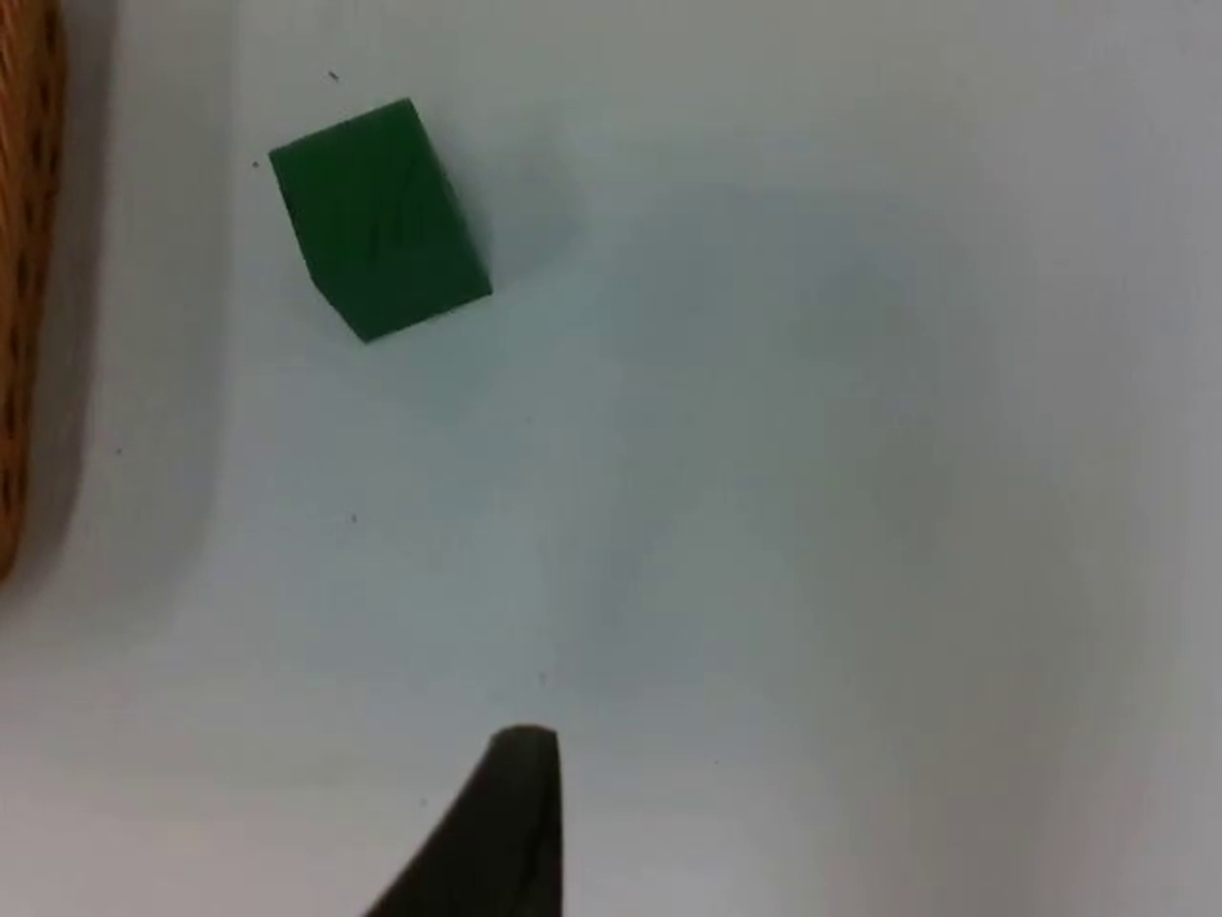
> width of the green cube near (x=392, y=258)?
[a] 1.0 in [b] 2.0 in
b
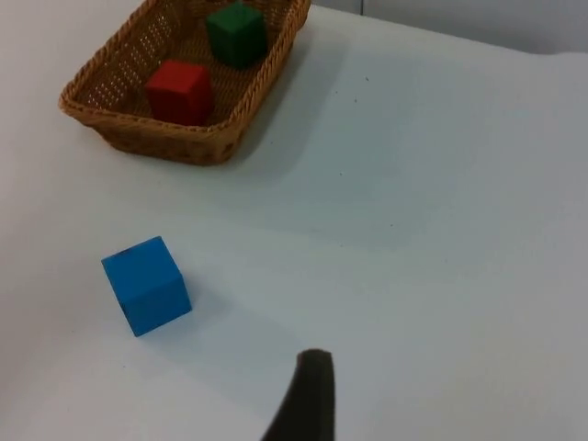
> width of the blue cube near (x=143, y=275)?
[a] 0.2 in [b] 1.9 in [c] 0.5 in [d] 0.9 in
b
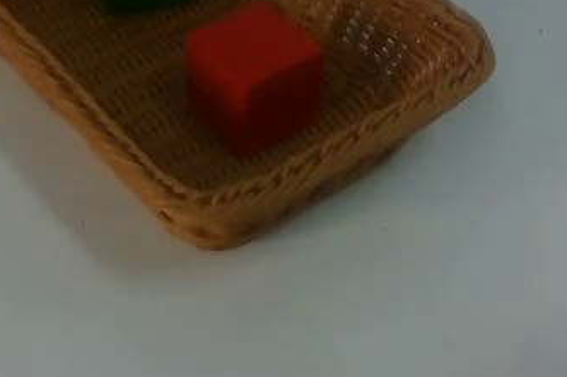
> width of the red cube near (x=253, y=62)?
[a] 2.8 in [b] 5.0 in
a
